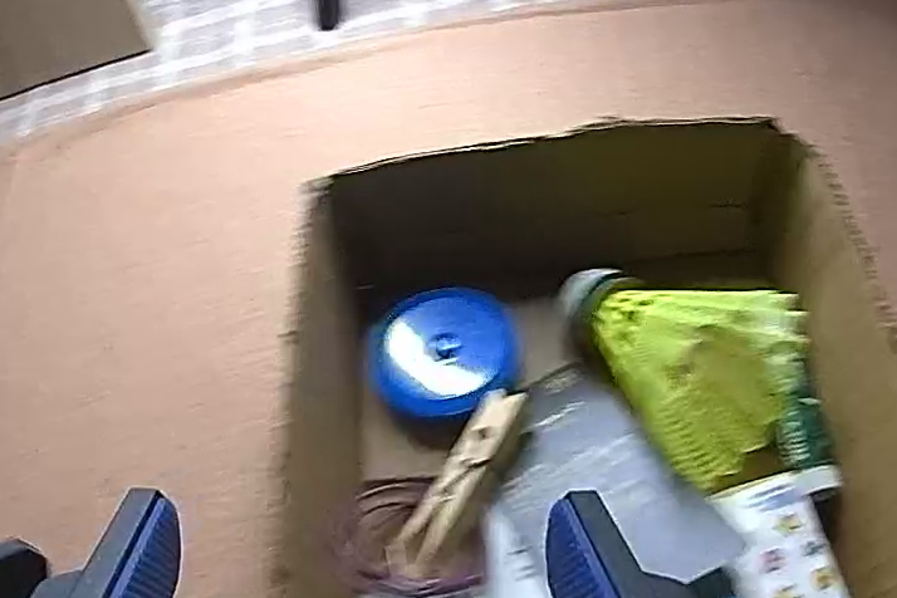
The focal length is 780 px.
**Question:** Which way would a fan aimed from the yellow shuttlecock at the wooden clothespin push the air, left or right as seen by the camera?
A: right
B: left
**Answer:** B

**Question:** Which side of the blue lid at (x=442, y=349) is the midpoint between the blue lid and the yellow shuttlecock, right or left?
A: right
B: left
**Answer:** A

